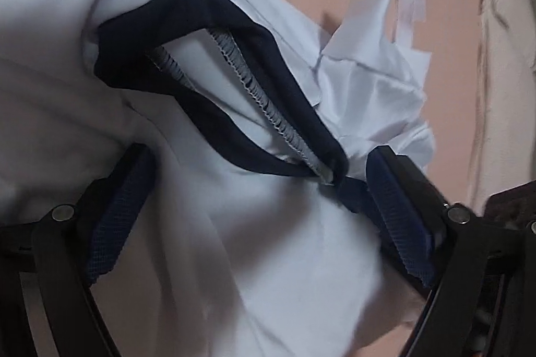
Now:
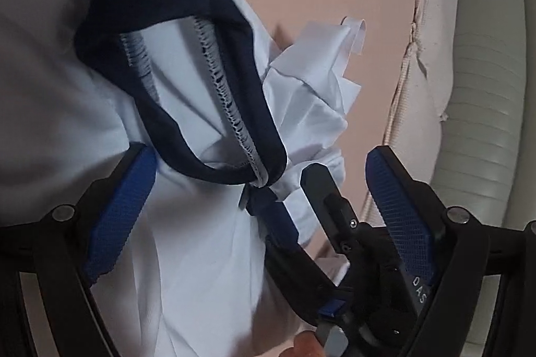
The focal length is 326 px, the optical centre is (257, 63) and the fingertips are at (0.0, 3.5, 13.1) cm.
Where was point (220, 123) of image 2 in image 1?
[265, 125]
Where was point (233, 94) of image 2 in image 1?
[268, 96]
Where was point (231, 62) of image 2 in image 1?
[259, 65]
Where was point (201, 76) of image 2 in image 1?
[233, 84]
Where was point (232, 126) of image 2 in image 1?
[274, 127]
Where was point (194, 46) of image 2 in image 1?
[217, 56]
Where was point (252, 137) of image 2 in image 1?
[300, 134]
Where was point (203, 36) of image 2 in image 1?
[221, 46]
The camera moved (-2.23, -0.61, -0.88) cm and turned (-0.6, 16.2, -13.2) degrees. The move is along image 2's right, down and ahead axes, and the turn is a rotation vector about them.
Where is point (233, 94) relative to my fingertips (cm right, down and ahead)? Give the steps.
Match in image 1: (268, 96)
Lens distortion: small
With the camera's turn undone = (268, 96) rotated by (0.6, -16.2, 13.2) degrees = (167, 84)
Shift in x = 167 - 233 = -66 px
Pixels from centre = 167 - 257 = -90 px
Depth = (focal length * move right - pixels from centre * move ahead) / shift = (326 * (-2.23) - (-90) * (-0.88)) / (-66) = (-726.98 - 79.2) / (-66) = -806.18 / (-66) = 12.2 cm
Right of the camera = (x - centre x) * depth / focal length = (233 - 257) * 12.2 / 326 = -0.9 cm
Down from the camera = (y - centre y) * depth / focal length = (94 - 63) * 12.2 / 326 = 1.2 cm
Offset = (right, down, depth) - fingertips = (-0.9, 1.2, 12.2) - (0.0, 3.5, 13.1) = (-0.9, -2.3, -0.9) cm
Between the fingers? no
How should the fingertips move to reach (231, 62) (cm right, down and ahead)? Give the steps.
Match in image 1: (259, 65)
Lens distortion: small
With the camera's turn undone = (259, 65) rotated by (0.6, -16.2, 13.2) degrees = (165, 51)
Shift in x = 165 - 231 = -66 px
Pixels from centre = 165 - 257 = -92 px
Depth = (focal length * move right - pixels from centre * move ahead) / shift = (326 * (-2.23) - (-92) * (-0.88)) / (-66) = (-726.98 - 80.96) / (-66) = -807.94 / (-66) = 12.2 cm
Right of the camera = (x - centre x) * depth / focal length = (231 - 257) * 12.2 / 326 = -1.0 cm
Down from the camera = (y - centre y) * depth / focal length = (62 - 63) * 12.2 / 326 = 0.0 cm
Offset = (right, down, depth) - fingertips = (-1.0, 0.0, 12.2) - (0.0, 3.5, 13.1) = (-1.0, -3.5, -0.9) cm
Between the fingers? no
